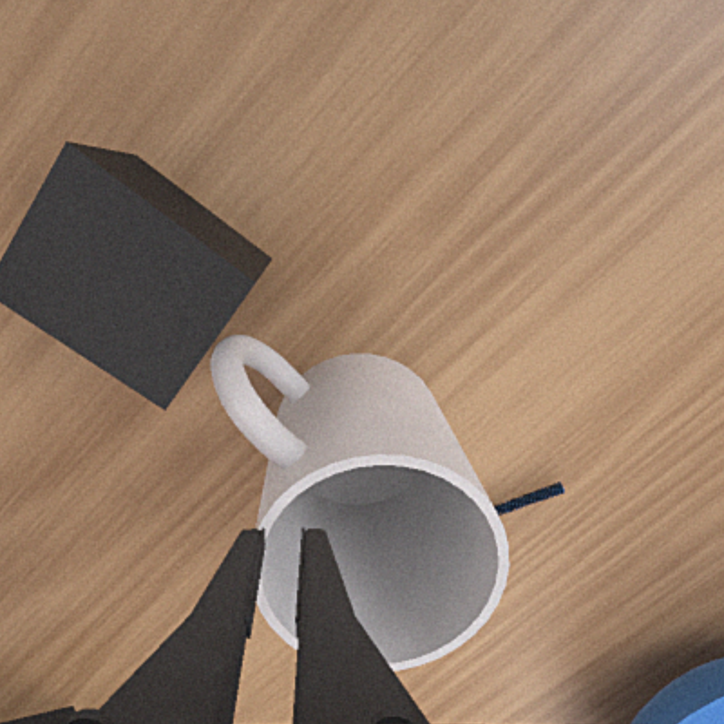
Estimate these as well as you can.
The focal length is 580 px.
- How far does the block at (125, 268) lie from the point of view of this shot?
- 16.5 cm
- So how far away from us is pixel (198, 11) in this picture?
- 20.6 cm
- What's the camera's distance to the mug at (371, 516)?
- 24.8 cm
